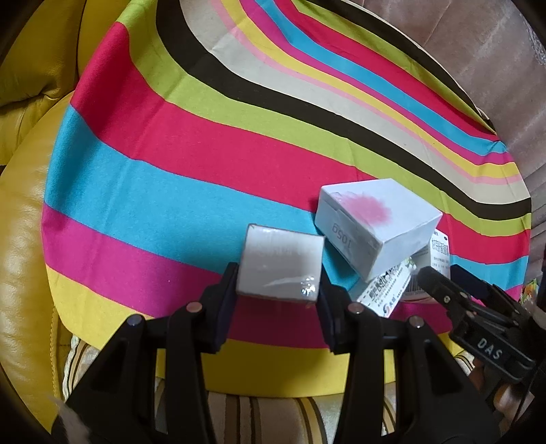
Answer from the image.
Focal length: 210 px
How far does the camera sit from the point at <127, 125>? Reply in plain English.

The depth of the point at <127, 125> is 129 millimetres.

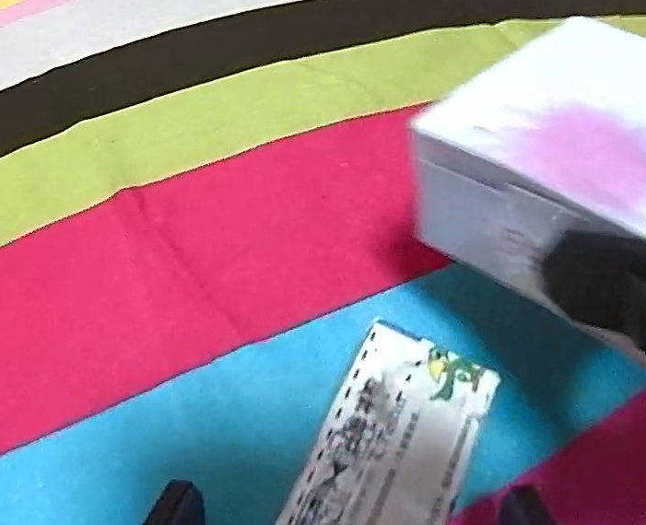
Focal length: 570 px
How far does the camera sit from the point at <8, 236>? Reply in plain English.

The depth of the point at <8, 236> is 158 millimetres.

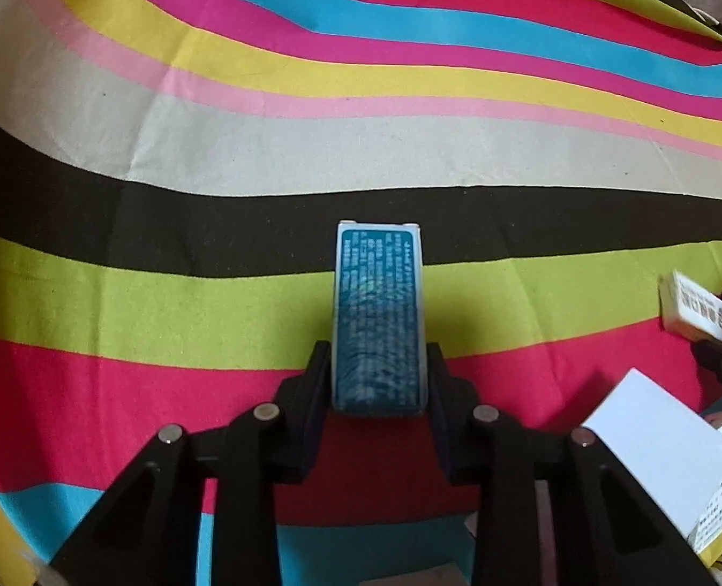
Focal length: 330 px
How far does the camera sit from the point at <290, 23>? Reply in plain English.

The depth of the point at <290, 23> is 192 millimetres.

